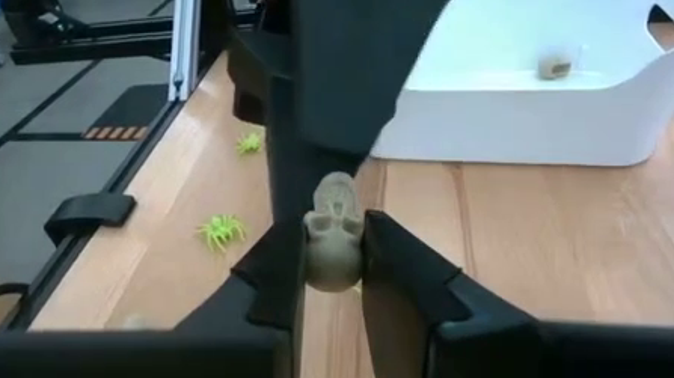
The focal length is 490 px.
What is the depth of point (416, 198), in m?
0.298
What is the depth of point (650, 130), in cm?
27.1
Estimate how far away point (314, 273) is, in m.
0.099
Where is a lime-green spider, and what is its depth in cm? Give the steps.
Pixel: (223, 229)
Edge pixels: (207, 241), (239, 221)
Apparent size = √((239 - 207)² + (241 - 221)²) = 38 px
Actual size ≈ 2.3 cm
Distance = focal length · actual size / apparent size = 490 · 2.3 / 38 = 29.7 cm
